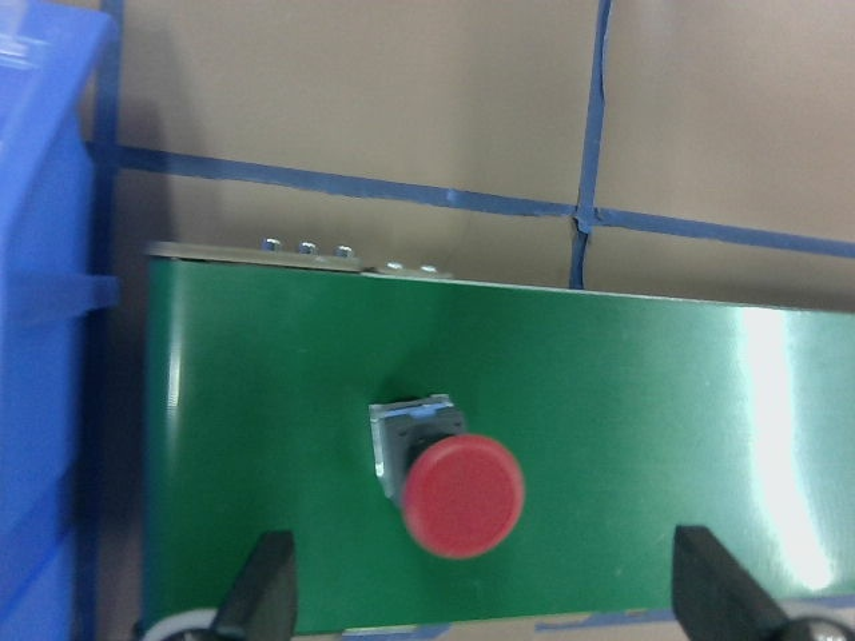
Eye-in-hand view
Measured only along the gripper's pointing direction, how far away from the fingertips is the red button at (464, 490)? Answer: Roughly 4.8 cm.
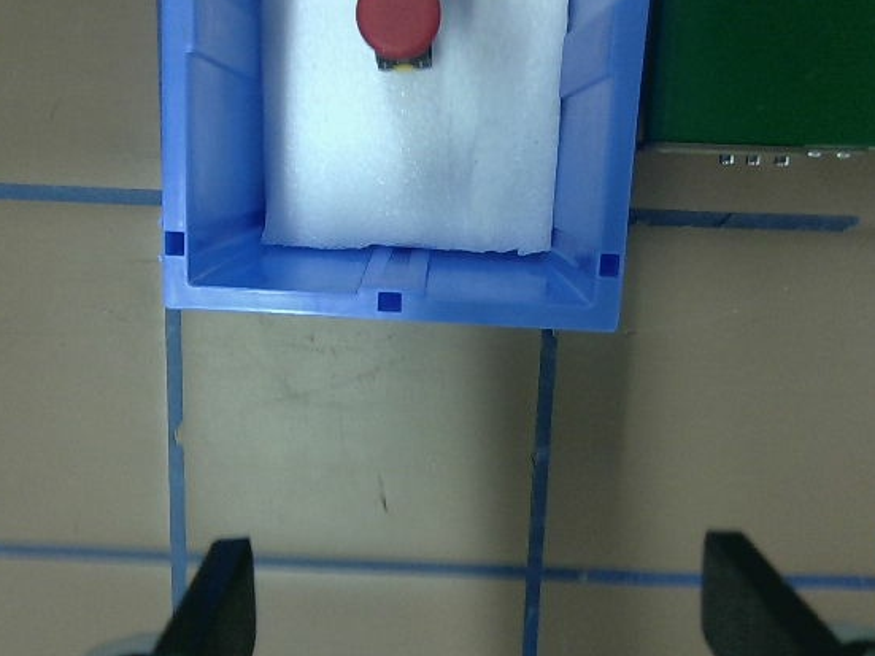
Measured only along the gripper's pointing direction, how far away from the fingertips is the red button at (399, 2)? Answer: Roughly 18.8 cm.
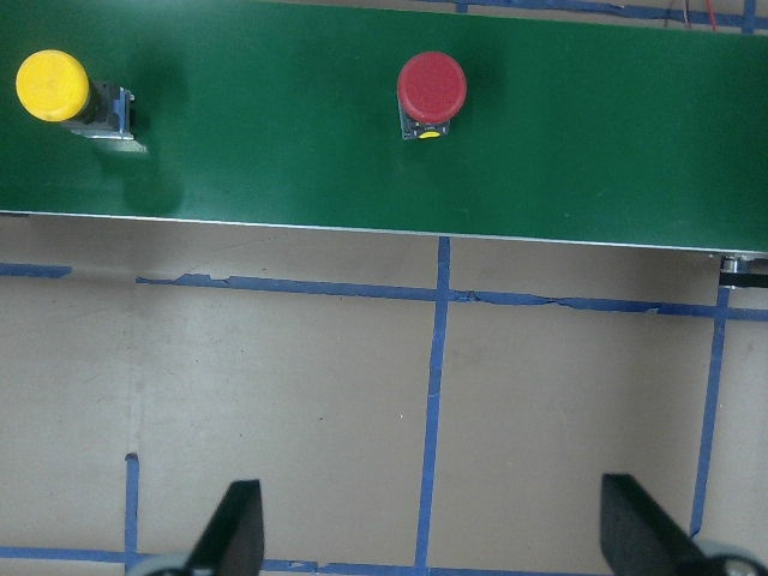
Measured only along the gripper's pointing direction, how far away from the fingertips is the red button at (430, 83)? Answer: Roughly 18.1 cm.
